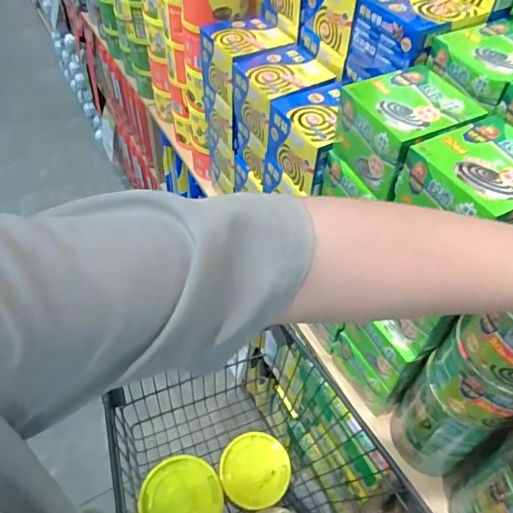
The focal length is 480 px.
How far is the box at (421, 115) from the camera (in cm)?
63.1
